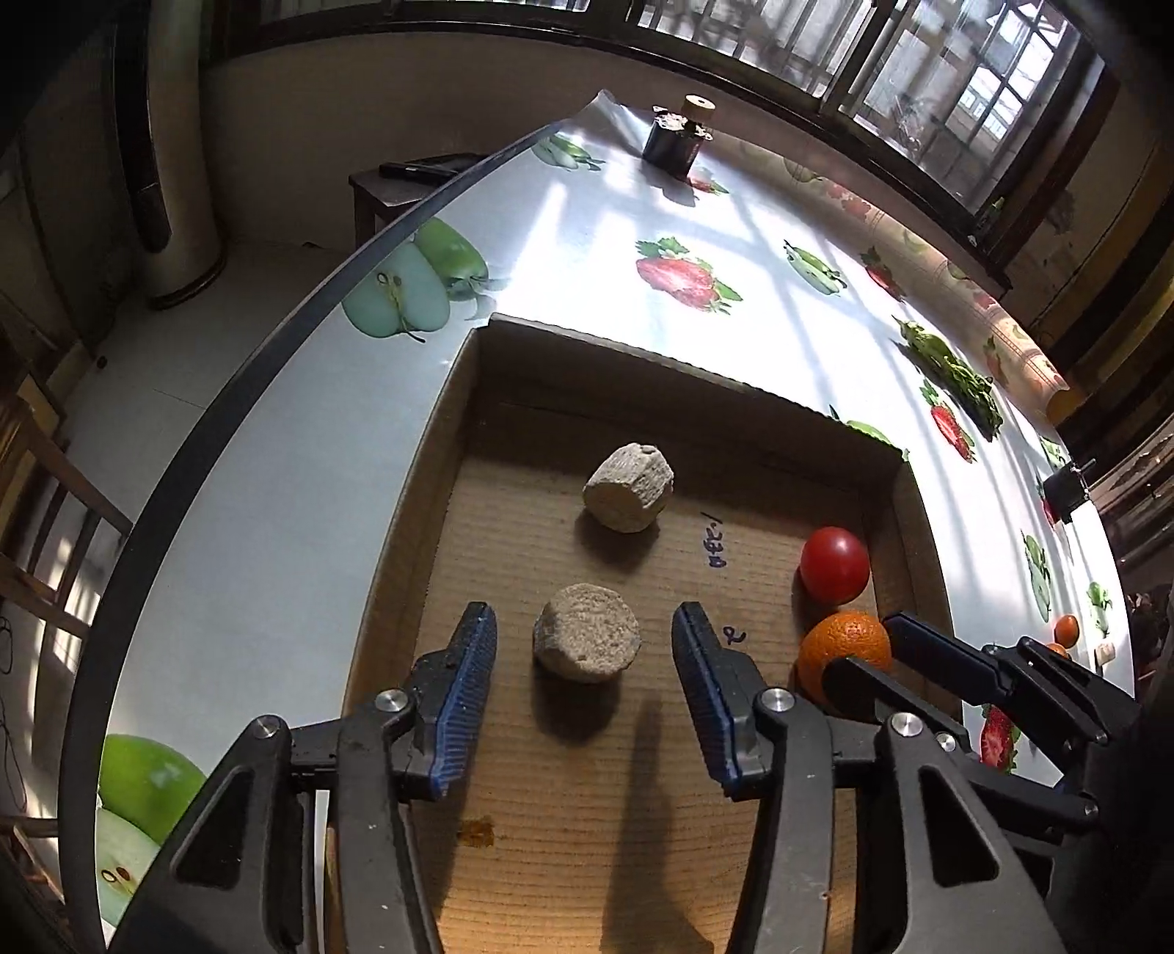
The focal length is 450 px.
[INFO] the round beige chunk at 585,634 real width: 2.8 centimetres
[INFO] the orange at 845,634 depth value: 12.8 centimetres
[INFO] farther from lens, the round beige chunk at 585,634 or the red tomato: the red tomato
